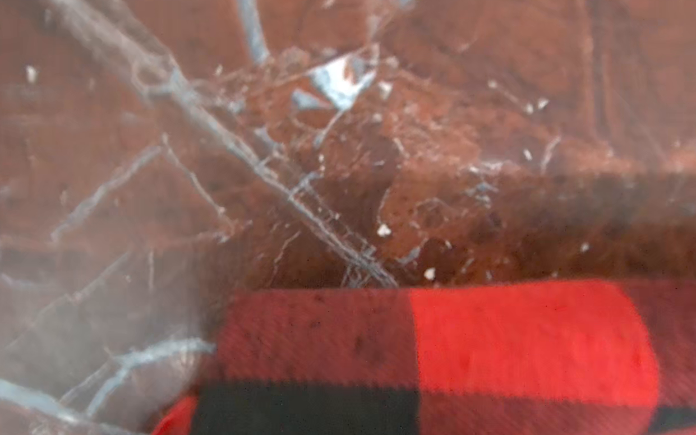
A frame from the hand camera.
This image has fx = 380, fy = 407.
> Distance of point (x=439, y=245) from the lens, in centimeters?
about 9.3 centimeters
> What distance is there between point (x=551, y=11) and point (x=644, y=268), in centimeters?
about 6.2 centimeters
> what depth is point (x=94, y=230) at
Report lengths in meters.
about 0.082 meters
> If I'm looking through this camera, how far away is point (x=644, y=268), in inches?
about 4.0 inches
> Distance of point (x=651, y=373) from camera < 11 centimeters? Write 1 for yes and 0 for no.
1
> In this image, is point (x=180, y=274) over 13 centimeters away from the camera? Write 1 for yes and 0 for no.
0
